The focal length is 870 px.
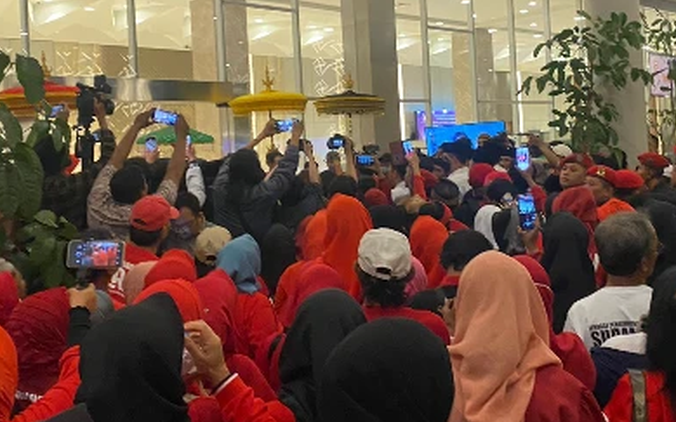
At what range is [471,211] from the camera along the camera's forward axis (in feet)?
20.8

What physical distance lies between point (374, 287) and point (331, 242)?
5.52 ft

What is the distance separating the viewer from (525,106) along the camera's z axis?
1665cm

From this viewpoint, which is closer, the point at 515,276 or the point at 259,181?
the point at 515,276

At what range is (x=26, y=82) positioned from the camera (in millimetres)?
3815

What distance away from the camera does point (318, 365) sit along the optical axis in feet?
7.70

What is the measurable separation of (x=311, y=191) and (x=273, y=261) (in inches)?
53.2

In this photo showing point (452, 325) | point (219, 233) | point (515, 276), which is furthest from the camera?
point (219, 233)

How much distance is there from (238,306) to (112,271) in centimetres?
53

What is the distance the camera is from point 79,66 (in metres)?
10.7

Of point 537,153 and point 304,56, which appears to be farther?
point 304,56

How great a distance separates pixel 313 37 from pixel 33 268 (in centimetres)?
991

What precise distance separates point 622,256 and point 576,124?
5601 millimetres

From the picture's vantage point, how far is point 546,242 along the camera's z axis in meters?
4.12

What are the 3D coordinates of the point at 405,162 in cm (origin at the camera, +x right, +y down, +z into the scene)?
(59, -42, 757)

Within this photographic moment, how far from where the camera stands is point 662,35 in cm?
901

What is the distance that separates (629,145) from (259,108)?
361 centimetres

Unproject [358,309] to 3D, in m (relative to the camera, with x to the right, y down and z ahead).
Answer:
(0.06, 0.28, 2.49)

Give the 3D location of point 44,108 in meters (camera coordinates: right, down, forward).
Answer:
(-1.34, -0.47, 4.05)

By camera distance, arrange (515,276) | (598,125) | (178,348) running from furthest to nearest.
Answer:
(598,125), (515,276), (178,348)

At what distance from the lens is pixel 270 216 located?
217 inches

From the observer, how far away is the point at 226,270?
353cm
